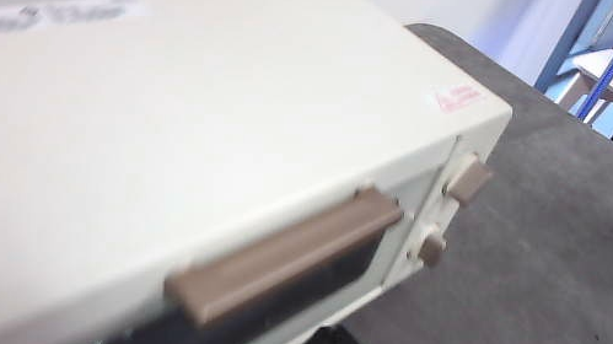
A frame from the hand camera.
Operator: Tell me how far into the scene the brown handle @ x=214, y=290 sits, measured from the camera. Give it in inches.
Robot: 9.6
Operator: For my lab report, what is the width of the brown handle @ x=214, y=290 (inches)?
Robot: 1.0
